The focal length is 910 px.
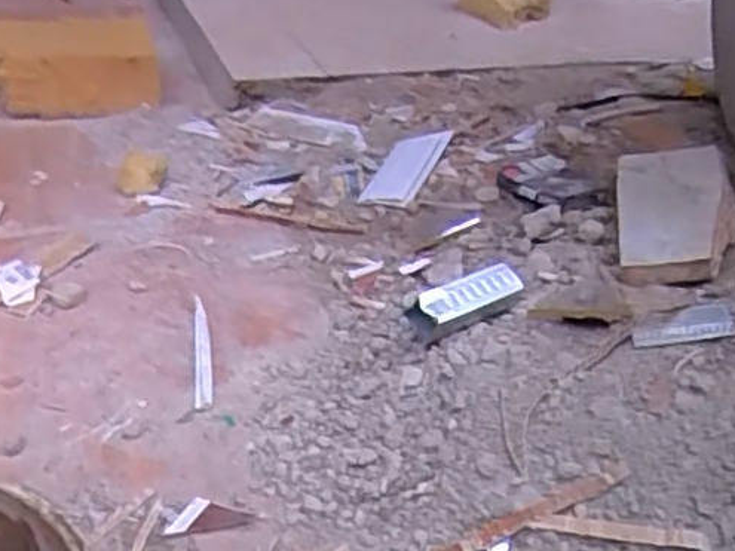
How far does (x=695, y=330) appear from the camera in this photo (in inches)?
25.01

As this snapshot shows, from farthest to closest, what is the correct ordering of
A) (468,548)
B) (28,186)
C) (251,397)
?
(28,186) → (251,397) → (468,548)

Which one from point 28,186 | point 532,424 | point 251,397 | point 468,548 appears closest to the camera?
point 468,548

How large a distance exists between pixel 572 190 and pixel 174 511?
18.44 inches

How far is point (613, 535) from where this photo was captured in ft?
1.726

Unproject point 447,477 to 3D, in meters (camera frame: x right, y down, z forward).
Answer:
(0.051, 0.129, 0.577)

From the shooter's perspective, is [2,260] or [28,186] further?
[28,186]

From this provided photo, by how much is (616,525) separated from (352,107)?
0.641 metres

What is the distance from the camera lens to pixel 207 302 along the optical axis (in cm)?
75.5

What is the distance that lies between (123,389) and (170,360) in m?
0.047

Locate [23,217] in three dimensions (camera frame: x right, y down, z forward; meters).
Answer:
(-0.321, -0.054, 0.847)

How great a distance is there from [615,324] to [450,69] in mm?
585

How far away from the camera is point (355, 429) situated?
0.619 m

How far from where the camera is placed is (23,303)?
733mm

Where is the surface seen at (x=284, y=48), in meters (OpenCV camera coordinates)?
(-0.103, -0.281, 1.129)

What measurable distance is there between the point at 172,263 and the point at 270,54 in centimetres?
42.3

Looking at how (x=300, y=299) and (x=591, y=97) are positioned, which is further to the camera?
(x=591, y=97)

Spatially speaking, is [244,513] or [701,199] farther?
[701,199]

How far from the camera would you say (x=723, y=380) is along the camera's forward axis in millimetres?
598

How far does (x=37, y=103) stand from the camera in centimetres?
103.0

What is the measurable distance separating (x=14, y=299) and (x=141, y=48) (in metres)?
0.418

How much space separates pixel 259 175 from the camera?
93.9cm

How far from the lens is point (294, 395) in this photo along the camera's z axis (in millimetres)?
659
